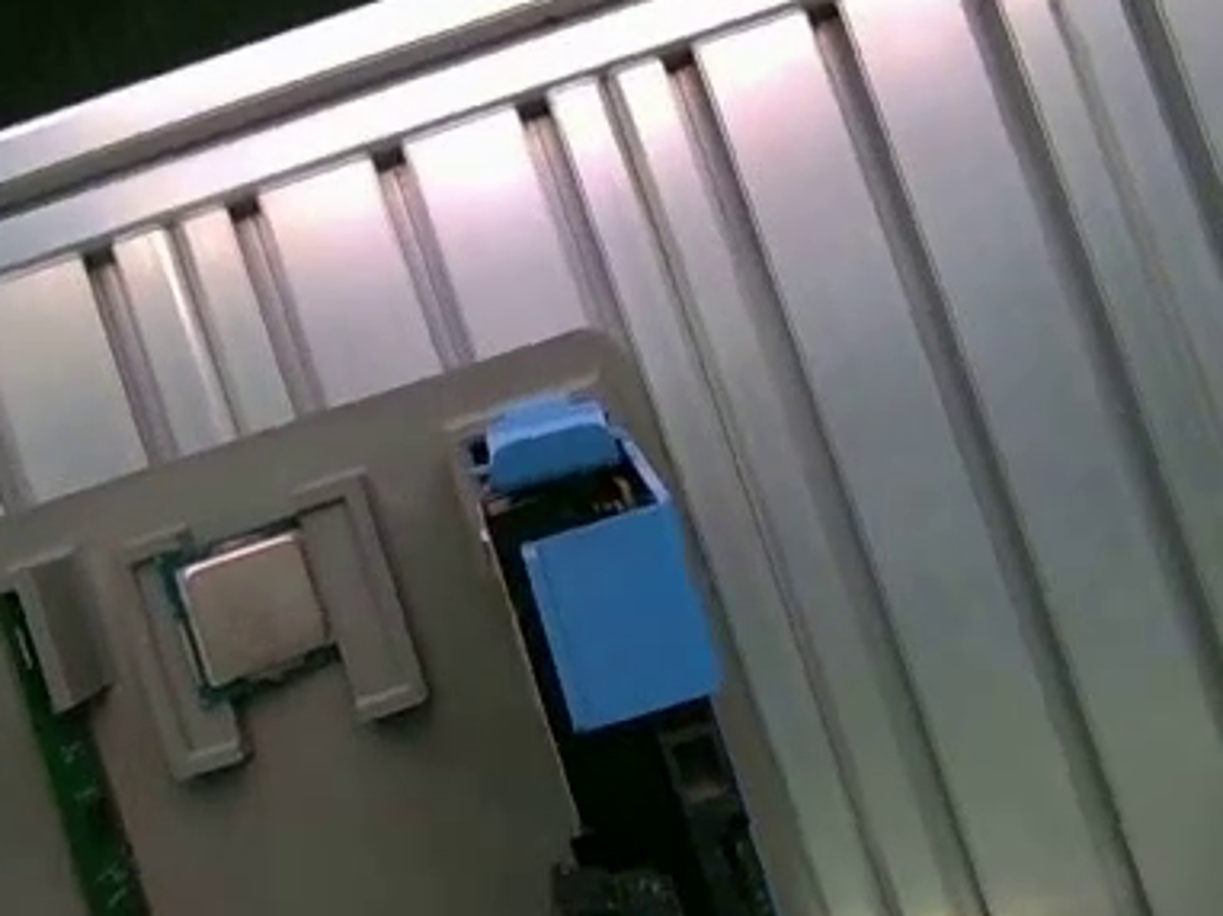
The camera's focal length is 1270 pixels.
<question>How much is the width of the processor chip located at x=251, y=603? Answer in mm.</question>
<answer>About 31 mm.</answer>
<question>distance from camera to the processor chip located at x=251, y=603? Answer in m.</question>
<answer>About 0.307 m.</answer>
